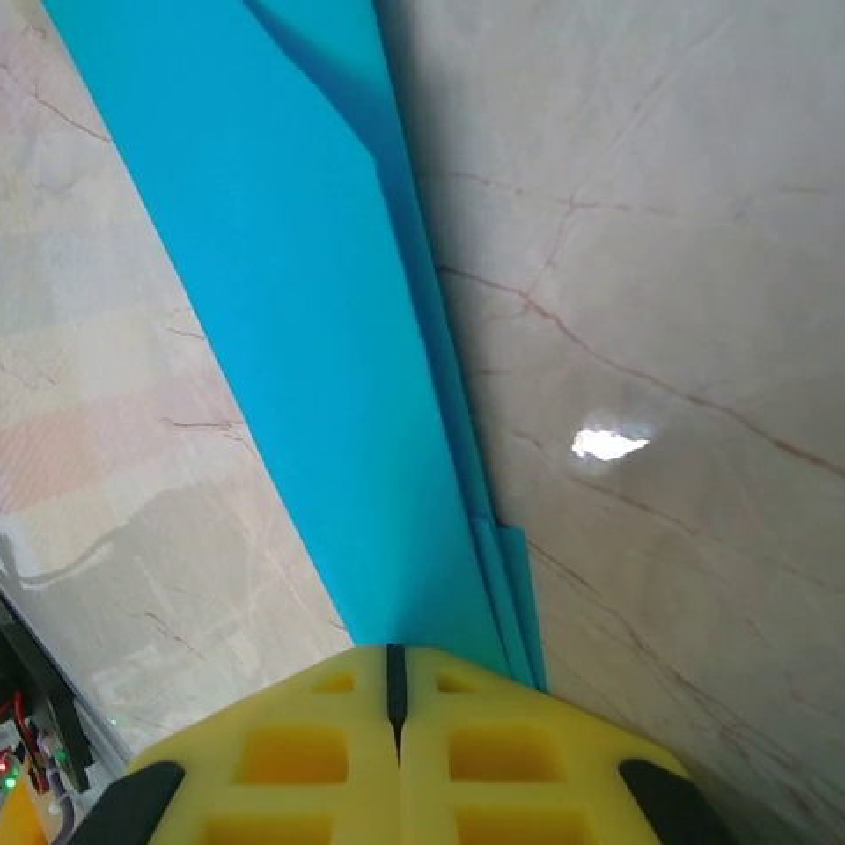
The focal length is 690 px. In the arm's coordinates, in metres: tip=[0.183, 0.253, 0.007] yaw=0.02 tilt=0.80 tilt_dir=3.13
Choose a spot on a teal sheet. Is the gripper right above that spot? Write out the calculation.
Teal sheet: pixel (250, 113)
Spot straight below the gripper: (416, 673)
Error right in the picture ≈ -0.020 m
Error up in the picture ≈ 0.069 m
Picture right, in the arm's axes = (cos(yaw), sin(yaw)) = (cos(0.02), sin(0.02)) = (1.000, 0.020)
Picture up, in the arm's axes = (-sin(yaw), cos(yaw)) = (-0.020, 1.000)
Move = error right × picture right + error up × picture up = -0.020 × (1.000, 0.020) + 0.069 × (-0.020, 1.000) = (-0.021, 0.069) m
Target = tip + move = (0.183, 0.253) + (-0.021, 0.069) = (0.162, 0.322) m
Length of the move = √((-0.021)² + 0.069²) = 0.072 m
Lined up (within 0.02 m)? 0.072 ≥ 0.02, so no
